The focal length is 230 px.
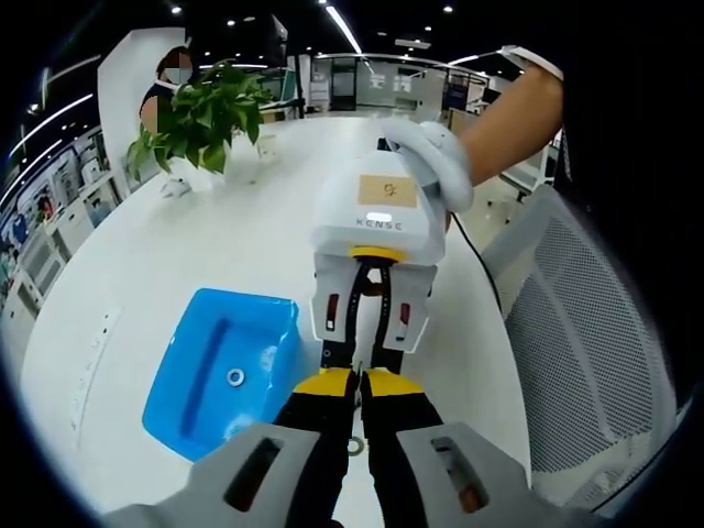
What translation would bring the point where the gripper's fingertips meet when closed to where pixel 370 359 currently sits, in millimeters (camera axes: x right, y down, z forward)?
(9, 37, 106)

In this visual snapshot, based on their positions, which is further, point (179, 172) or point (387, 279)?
point (179, 172)

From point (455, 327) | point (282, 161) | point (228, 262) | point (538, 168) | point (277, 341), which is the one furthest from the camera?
point (538, 168)

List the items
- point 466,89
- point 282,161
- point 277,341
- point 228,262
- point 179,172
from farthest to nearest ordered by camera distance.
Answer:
1. point 466,89
2. point 282,161
3. point 179,172
4. point 228,262
5. point 277,341

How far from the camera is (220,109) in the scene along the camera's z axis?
0.346 m

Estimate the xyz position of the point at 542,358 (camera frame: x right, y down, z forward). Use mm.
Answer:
(236, 119, 207)

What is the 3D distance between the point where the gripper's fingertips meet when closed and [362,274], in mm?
68

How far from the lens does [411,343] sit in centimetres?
15.5

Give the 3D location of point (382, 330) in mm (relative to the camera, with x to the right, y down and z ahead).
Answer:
(17, 47, 159)

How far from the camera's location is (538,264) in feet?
0.840

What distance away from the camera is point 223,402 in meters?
0.170

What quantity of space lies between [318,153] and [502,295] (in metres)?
0.667

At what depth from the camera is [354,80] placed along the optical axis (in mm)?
4686

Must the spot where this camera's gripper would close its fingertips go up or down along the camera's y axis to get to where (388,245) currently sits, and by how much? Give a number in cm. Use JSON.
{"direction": "up", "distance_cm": 6.7}

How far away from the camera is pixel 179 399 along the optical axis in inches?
5.85

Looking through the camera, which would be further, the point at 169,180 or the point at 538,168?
the point at 538,168

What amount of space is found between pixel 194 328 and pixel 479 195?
2.578 metres

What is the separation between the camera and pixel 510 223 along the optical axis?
0.290m

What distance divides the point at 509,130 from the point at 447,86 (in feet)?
20.254

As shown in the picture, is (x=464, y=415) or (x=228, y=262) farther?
(x=228, y=262)

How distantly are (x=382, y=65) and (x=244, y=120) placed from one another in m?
6.198

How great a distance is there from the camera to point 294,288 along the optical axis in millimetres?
286

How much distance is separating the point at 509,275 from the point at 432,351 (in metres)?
0.186

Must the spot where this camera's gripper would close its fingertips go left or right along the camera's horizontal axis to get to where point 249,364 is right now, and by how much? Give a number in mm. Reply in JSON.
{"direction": "left", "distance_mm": 115}

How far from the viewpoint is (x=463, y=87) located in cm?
401.7

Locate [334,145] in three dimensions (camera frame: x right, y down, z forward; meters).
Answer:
(-0.083, -0.438, 0.778)

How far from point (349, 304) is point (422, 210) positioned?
0.088 metres
